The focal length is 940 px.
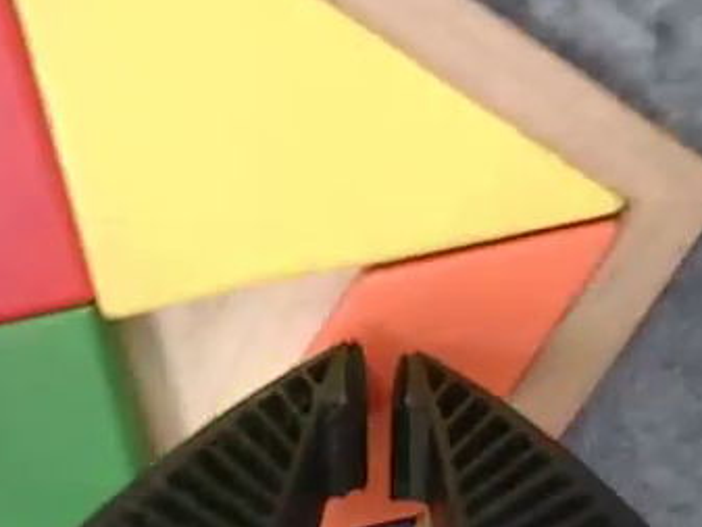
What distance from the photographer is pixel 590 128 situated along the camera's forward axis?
0.12m

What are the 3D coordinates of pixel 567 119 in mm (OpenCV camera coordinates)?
(28, -18, 118)

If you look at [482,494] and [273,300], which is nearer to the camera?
[482,494]

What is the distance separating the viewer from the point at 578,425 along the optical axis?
135mm

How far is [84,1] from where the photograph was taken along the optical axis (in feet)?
0.38

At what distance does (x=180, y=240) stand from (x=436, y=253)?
3.3cm

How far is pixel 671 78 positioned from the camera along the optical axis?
0.13 metres

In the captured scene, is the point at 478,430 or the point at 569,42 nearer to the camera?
the point at 478,430

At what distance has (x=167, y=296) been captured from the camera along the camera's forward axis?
122 mm

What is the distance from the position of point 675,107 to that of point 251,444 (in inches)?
2.88

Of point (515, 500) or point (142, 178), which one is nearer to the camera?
point (515, 500)

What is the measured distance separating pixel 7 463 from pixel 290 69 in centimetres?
6.1

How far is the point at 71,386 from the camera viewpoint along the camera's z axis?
122 millimetres

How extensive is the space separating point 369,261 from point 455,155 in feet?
0.06

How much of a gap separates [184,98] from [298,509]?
5.1cm

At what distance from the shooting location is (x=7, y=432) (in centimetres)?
12.4

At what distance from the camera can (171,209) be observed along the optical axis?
120 millimetres

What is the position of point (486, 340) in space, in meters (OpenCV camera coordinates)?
(0.018, 0.010, 0.124)

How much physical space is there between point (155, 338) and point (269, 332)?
0.01 m

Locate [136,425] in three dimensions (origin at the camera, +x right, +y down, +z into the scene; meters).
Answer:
(-0.028, 0.021, 0.128)

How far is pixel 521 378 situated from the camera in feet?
0.41
